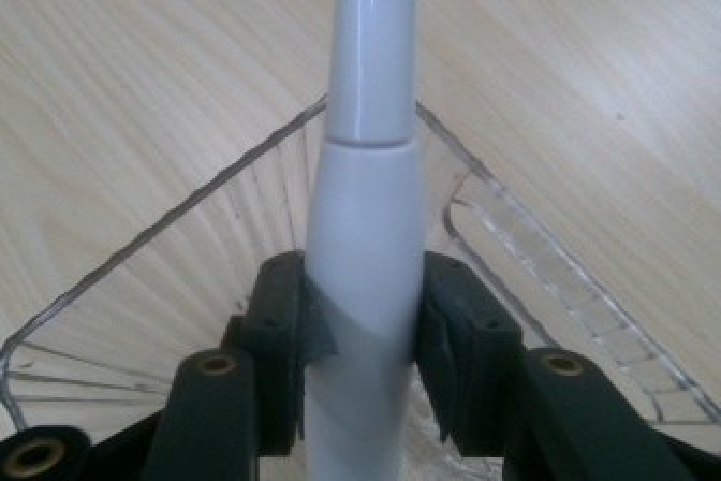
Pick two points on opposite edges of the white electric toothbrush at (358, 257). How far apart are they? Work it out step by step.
Actual size ≈ 2.2 cm
Edges: (305, 257), (423, 257)
Size in pixels = 423 - 305 = 118 px
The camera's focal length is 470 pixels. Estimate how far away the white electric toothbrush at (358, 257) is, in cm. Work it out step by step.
Depth = focal length × actual size / size in pixels = 470 × 2.2 / 118 = 8.8 cm
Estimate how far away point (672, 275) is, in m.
0.198
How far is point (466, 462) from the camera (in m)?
0.175
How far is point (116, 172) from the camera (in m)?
0.210
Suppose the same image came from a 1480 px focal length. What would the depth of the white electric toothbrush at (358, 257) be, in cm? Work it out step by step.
Depth = focal length × actual size / size in pixels = 1480 × 2.2 / 118 = 27.6 cm
